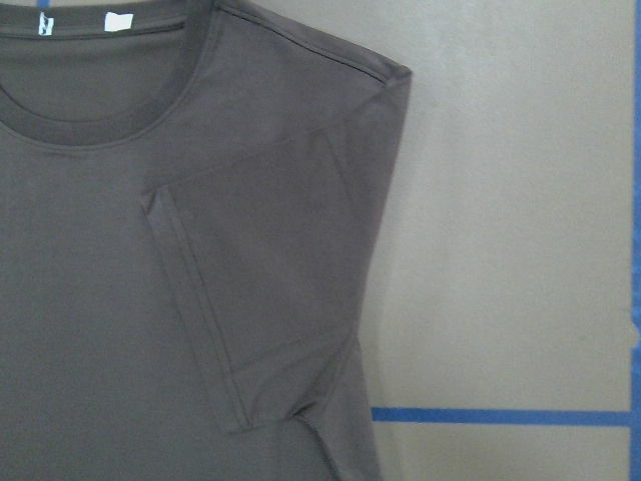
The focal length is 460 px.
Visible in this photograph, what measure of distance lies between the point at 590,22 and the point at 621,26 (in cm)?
1.9

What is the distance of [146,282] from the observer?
322 mm

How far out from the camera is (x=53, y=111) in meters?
0.329

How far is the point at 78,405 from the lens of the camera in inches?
12.85

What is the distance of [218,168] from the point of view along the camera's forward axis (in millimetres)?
317

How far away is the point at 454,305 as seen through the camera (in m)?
0.303

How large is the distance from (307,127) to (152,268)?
0.144 m

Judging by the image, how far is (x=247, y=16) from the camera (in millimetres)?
312

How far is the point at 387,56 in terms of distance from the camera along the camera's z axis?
0.306m

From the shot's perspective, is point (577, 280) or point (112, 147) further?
point (112, 147)

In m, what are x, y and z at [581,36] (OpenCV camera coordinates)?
(0.165, -0.129, 0.294)

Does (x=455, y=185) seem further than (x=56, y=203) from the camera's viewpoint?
No

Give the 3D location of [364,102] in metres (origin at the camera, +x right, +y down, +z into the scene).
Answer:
(0.028, -0.089, 0.304)

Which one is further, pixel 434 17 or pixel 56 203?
pixel 56 203

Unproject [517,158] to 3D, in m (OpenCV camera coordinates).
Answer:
(0.126, -0.052, 0.298)

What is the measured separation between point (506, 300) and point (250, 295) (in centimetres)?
16.8

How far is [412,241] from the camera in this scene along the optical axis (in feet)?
1.003

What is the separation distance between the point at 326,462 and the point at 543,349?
16.1 cm

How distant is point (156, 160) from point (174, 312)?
0.106 metres

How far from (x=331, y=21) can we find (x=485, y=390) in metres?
0.264

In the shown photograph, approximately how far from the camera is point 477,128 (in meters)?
0.301
